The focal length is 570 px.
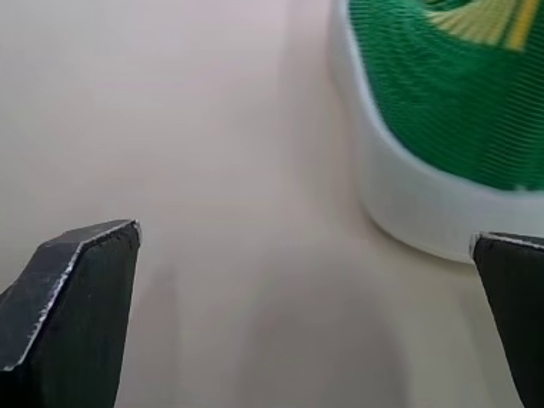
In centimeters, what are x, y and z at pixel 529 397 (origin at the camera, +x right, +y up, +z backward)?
(3.9, -2.9, -8.4)

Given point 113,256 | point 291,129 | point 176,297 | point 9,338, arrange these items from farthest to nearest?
point 291,129 > point 176,297 > point 113,256 > point 9,338

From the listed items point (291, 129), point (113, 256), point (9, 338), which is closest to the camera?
point (9, 338)

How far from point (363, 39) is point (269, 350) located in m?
0.094

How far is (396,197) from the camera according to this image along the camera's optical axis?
131 millimetres

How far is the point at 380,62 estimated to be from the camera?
0.149m

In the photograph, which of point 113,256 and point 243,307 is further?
point 243,307

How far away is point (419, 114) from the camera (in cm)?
13.3

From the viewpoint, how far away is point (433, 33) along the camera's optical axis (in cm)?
13.9

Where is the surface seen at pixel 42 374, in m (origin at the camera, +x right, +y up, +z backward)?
(-0.025, -0.018, -0.060)

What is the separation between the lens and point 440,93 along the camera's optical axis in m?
0.129

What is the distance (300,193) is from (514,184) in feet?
0.165

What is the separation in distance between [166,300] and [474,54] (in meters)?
0.085

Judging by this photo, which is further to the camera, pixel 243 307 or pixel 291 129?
pixel 291 129

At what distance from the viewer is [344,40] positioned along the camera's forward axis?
16.9cm

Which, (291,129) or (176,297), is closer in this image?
(176,297)

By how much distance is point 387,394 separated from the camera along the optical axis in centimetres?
10.6

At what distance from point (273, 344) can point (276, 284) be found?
0.015 meters

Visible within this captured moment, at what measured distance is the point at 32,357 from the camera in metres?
0.058

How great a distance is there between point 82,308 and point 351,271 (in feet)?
0.231

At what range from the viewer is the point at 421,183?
0.126 metres

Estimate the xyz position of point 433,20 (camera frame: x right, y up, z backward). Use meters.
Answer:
(0.041, 0.046, -0.143)

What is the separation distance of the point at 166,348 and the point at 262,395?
21 millimetres
